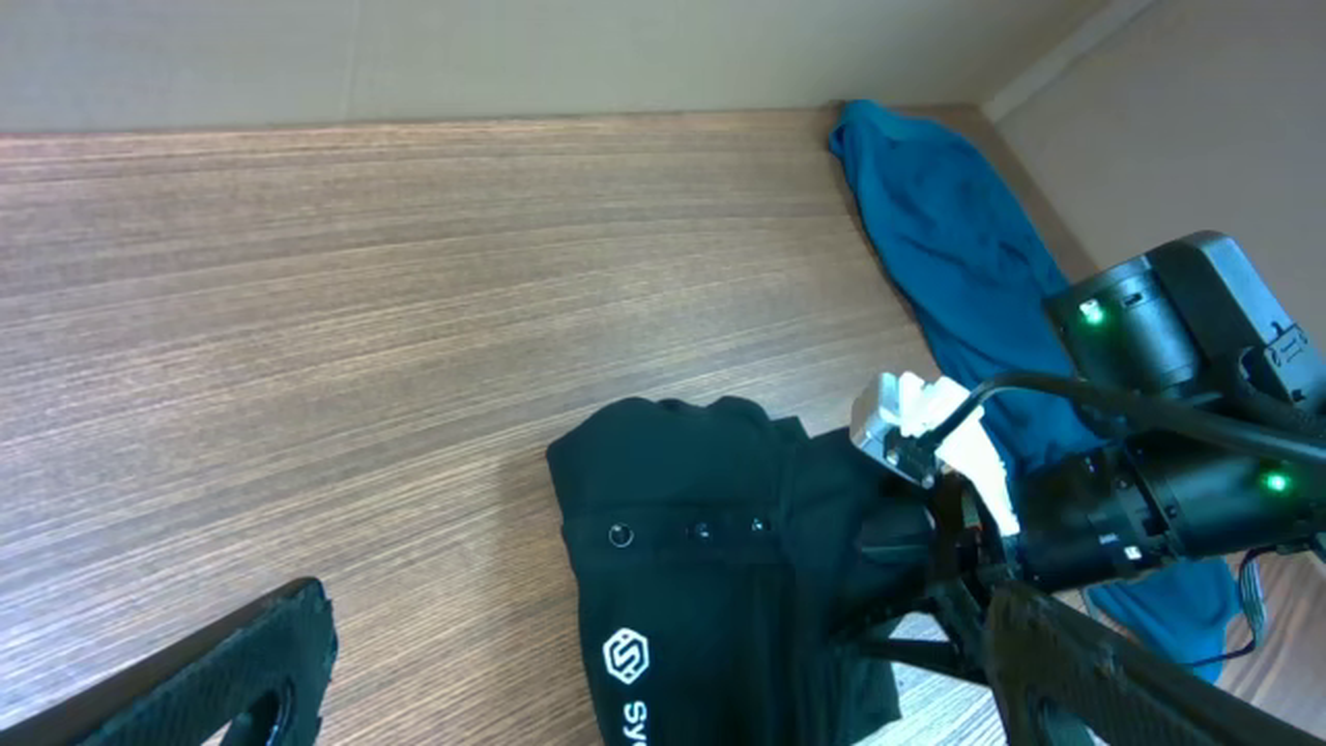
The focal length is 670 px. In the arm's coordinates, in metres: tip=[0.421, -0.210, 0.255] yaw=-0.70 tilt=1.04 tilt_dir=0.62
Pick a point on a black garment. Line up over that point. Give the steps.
Black garment: pixel (726, 546)
Going straight down, the gripper lands at: (429, 717)
Error right in the image ≈ 0.125 m
Error up in the image ≈ 0.081 m
Image right, in the arm's axes = (cos(yaw), sin(yaw)) = (cos(-0.70), sin(-0.70)) = (0.765, -0.644)
Image up, in the arm's axes = (-sin(yaw), cos(yaw)) = (0.644, 0.765)
Move = error right * image right + error up * image up = 0.125 * (0.765, -0.644) + 0.081 * (0.644, 0.765) = (0.148, -0.019) m
Goal = tip + move = (0.421, -0.210) + (0.148, -0.019) = (0.569, -0.229) m
Distance to move = sqrt(0.148^2 + (-0.019)^2) = 0.149 m
Lined up before moving (within 0.02 m)? 0.149 >= 0.02, so no
